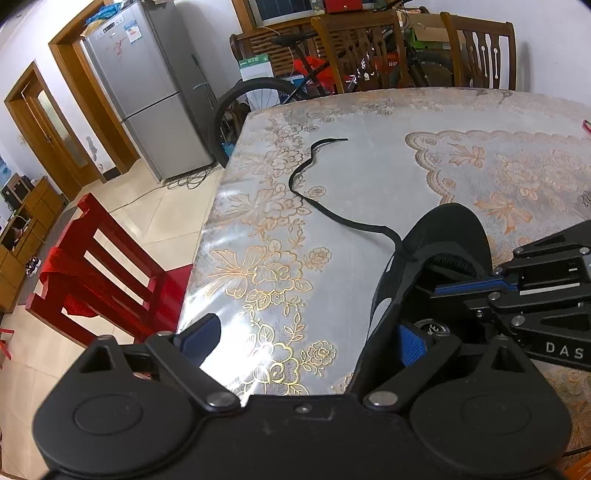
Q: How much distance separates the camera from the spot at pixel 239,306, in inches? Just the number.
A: 11.4
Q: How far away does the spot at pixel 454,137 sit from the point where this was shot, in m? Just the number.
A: 0.400
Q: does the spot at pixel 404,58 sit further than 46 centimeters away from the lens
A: Yes.
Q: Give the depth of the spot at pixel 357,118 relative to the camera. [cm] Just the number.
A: 49.9
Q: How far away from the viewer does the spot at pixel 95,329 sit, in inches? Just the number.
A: 52.0
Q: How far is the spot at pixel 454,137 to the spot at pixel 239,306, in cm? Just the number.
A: 44.0
